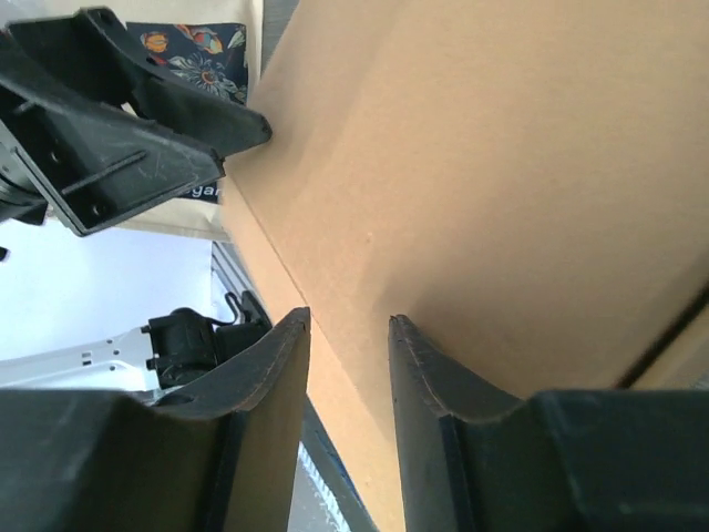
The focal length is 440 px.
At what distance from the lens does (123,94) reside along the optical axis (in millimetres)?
252

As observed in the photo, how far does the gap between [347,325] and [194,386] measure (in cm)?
10.7

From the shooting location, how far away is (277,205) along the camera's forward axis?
0.781 ft

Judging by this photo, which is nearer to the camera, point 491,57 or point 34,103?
point 491,57

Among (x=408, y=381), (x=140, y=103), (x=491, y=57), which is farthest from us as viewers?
(x=140, y=103)

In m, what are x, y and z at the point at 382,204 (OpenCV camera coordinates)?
(0.011, -0.025, 0.178)

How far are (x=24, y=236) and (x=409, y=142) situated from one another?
734mm

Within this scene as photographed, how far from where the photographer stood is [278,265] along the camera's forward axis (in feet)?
0.755

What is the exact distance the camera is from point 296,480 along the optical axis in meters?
0.547

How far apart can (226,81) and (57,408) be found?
549 millimetres

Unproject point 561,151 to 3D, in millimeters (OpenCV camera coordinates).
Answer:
(59, -33, 125)

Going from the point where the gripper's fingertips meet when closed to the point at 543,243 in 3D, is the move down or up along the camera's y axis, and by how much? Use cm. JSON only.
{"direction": "up", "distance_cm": 2.4}

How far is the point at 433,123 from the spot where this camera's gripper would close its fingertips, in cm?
7.9

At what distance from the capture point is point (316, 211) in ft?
0.694

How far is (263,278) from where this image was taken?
24.7 centimetres

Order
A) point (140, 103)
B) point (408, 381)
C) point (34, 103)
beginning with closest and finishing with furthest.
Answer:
point (408, 381)
point (34, 103)
point (140, 103)

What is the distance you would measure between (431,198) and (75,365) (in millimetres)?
469

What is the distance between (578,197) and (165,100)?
224 millimetres

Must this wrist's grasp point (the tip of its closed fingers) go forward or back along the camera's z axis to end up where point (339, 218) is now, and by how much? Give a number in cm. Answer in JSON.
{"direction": "forward", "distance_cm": 4.8}

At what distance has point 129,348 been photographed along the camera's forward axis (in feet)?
1.616

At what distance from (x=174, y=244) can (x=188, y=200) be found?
0.256m

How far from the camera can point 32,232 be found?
0.673 meters

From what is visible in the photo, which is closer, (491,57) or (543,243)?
(543,243)

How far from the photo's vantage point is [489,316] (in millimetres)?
135

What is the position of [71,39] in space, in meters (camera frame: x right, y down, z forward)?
(-0.155, -0.123, 0.234)

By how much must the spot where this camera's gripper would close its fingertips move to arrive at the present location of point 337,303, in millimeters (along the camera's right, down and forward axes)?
(-5, -2, 41)

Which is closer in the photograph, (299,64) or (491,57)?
(491,57)
